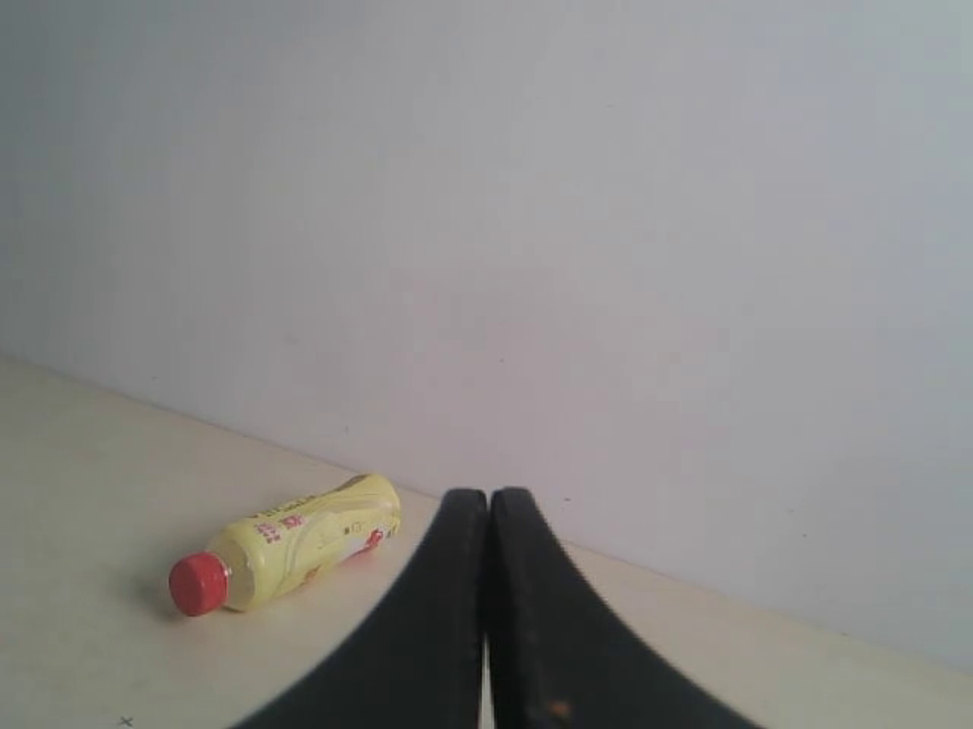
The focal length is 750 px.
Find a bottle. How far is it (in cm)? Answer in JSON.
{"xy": [275, 550], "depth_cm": 55.1}
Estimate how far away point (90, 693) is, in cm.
46.1
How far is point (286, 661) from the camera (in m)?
0.52
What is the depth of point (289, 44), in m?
0.73
